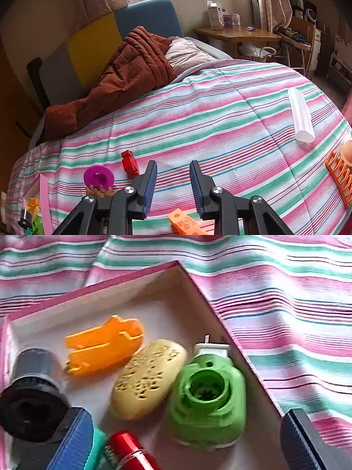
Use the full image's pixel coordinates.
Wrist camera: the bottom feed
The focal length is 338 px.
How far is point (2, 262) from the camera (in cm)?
43.2
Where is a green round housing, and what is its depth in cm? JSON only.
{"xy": [208, 401], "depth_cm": 20.5}
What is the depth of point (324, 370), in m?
0.27
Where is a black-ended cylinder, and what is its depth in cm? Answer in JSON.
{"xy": [32, 403], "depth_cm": 21.9}
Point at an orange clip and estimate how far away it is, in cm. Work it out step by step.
Position in the image: (106, 343)
Edges: (67, 363), (143, 328)
Size in the image = √((143 − 67)² + (363 − 328)²) = 84 px
Real size ≈ 7.2 cm
Depth = focal length × real size ÷ size in the image = 338 × 7.2 ÷ 84 = 29.0 cm
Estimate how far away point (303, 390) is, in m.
0.25
